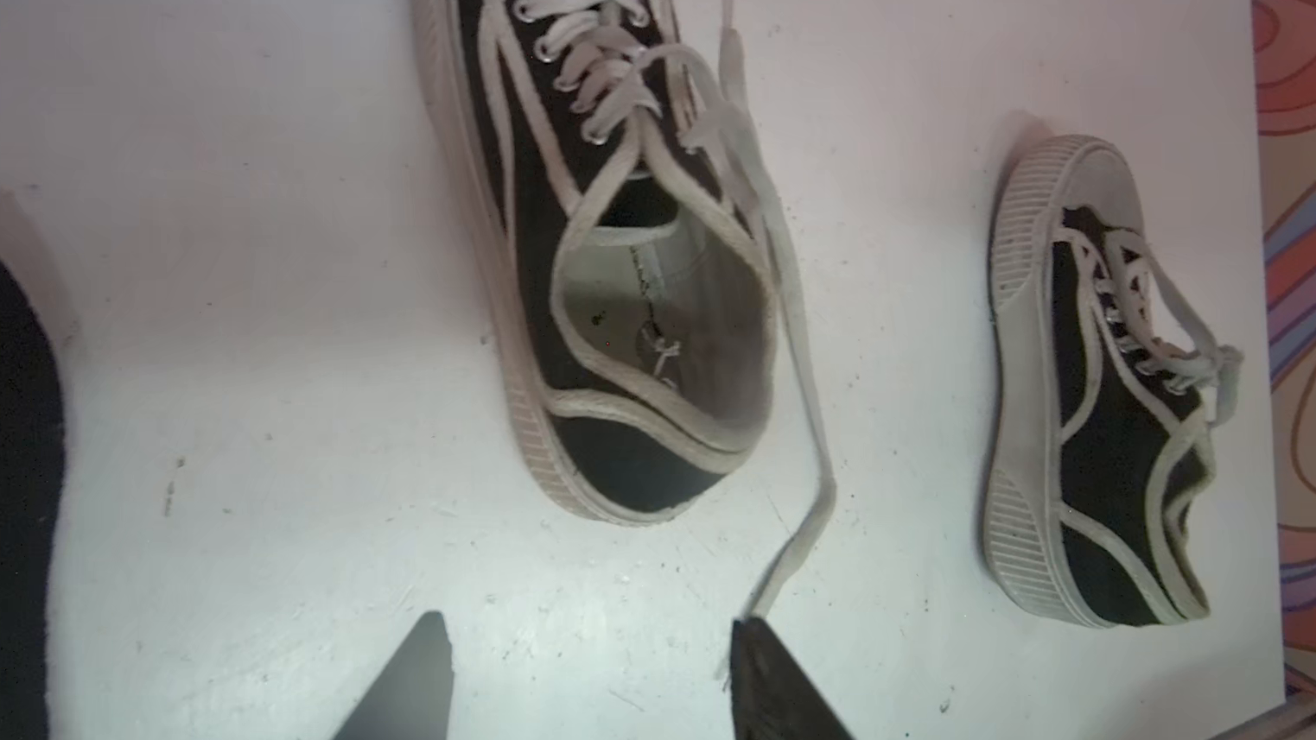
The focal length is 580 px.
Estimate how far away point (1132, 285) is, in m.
0.30
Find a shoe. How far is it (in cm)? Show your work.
Position in the image: (1103, 460)
Endpoints: (1107, 626), (1120, 155)
Apparent size = sqrt((1120 - 1107)^2 + (626 - 155)^2) = 471 px
Actual size ≈ 23.1 cm
Depth = focal length * actual size / apparent size = 580 * 23.1 / 471 = 28.4 cm
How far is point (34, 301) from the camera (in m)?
0.17
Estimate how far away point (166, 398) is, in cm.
18.6
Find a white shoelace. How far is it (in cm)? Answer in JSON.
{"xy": [607, 60], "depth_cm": 18.6}
